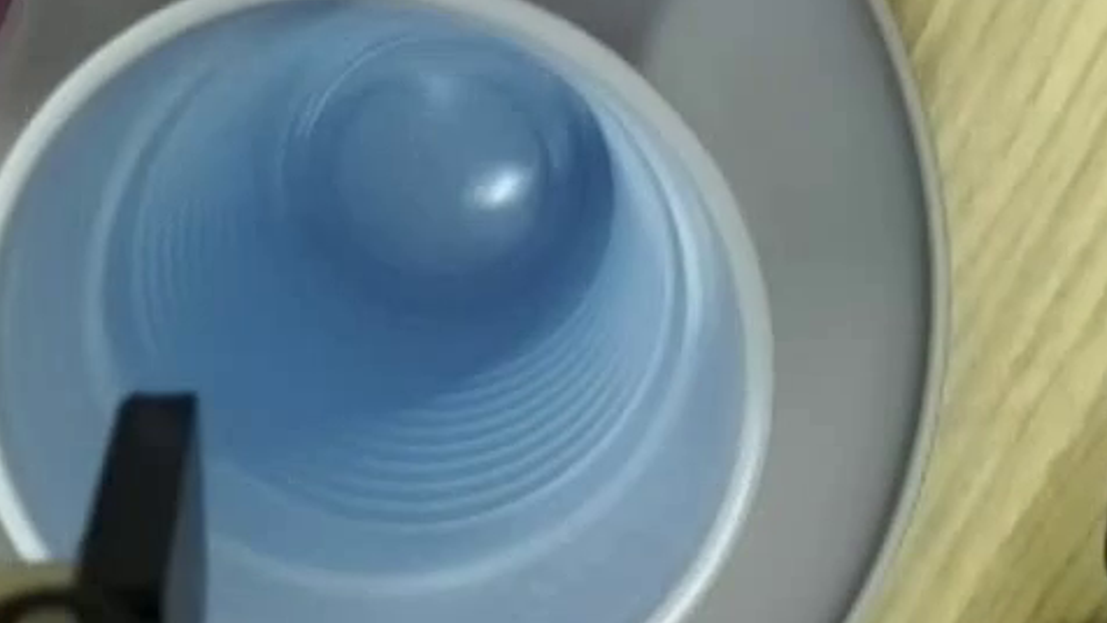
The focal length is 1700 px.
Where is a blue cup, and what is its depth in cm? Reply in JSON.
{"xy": [361, 217], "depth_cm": 30.9}
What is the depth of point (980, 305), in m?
0.30
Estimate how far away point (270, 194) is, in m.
0.29
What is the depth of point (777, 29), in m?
0.29
